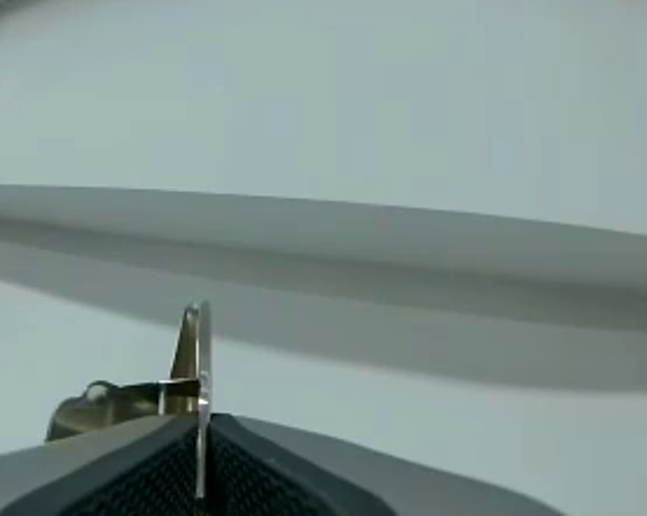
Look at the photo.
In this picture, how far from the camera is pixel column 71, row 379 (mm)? 479 millimeters
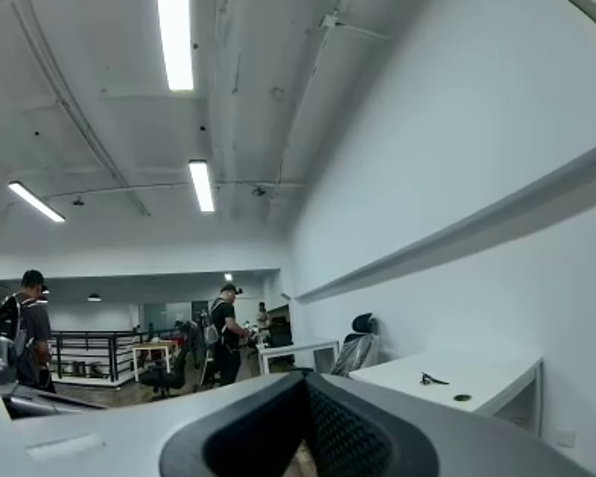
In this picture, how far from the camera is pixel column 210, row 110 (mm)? 2210 millimeters
